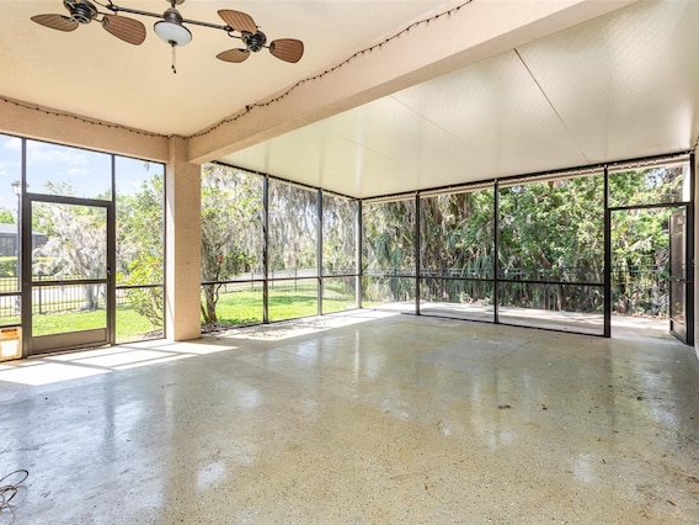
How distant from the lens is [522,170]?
21.6 ft

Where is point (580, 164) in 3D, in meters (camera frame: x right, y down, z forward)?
(3.97, -1.69, 6.15)

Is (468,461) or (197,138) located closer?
(468,461)

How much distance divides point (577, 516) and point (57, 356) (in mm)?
5740

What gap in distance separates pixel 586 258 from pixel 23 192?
33.4 feet

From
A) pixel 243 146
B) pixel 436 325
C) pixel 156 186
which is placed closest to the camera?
pixel 243 146

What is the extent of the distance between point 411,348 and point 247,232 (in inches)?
151

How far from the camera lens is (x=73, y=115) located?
14.7 feet

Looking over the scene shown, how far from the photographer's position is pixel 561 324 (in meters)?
6.89

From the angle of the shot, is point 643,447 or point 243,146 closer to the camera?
point 643,447

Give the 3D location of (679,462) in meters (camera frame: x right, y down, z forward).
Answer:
(2.07, 1.25, 2.25)

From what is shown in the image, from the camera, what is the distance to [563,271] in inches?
312

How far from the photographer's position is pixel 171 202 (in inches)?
213

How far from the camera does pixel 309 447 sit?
2379 millimetres

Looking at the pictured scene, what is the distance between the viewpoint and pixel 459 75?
3.17 m

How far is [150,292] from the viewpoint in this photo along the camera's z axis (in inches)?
219

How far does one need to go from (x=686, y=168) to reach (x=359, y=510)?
23.2ft

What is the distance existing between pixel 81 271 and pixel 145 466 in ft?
12.7

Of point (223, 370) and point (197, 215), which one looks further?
point (197, 215)

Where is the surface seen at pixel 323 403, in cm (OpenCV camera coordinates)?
(-24, 126, 313)

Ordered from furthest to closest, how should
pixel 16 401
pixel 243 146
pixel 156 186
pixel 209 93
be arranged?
1. pixel 156 186
2. pixel 243 146
3. pixel 209 93
4. pixel 16 401

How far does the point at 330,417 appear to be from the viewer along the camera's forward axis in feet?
9.35

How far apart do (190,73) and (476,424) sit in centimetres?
407
